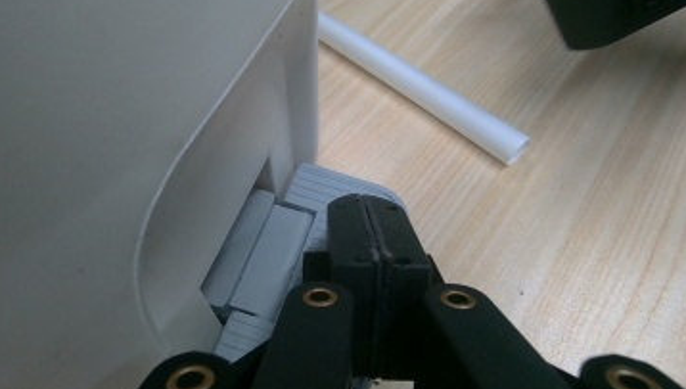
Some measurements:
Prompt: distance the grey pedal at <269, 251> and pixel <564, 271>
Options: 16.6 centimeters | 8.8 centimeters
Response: 8.8 centimeters

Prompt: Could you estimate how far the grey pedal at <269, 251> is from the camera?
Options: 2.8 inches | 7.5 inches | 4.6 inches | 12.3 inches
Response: 4.6 inches

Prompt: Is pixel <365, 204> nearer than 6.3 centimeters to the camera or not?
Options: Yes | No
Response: No

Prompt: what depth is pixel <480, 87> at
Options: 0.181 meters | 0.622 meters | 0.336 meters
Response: 0.181 meters

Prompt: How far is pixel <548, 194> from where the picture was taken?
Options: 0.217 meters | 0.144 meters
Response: 0.144 meters

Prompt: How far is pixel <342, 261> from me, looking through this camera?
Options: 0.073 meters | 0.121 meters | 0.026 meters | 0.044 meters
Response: 0.073 meters

